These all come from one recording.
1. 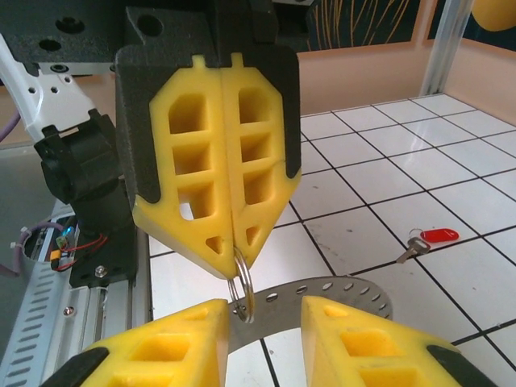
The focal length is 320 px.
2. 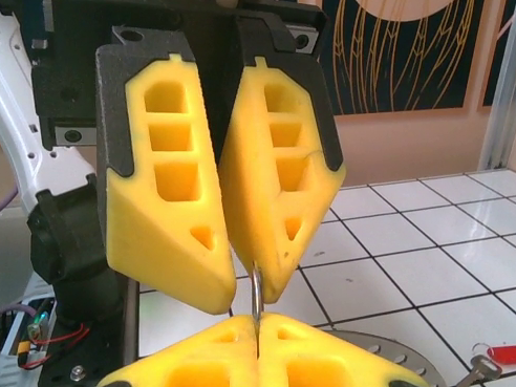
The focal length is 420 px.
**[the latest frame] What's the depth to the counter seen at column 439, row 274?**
It's 20.3 inches away.

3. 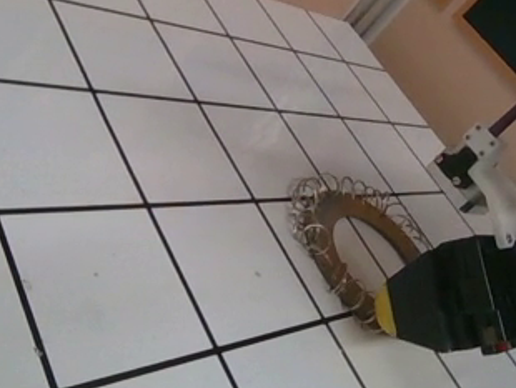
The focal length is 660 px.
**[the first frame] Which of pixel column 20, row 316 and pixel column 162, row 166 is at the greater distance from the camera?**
The farther one is pixel column 20, row 316.

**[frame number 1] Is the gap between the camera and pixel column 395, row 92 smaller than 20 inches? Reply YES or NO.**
NO

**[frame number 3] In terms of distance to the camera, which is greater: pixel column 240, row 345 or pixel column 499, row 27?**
Pixel column 499, row 27.

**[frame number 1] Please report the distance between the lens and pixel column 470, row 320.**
It's roughly 12.1 inches from the lens.

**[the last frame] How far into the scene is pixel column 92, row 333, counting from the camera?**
It's about 13.1 inches away.

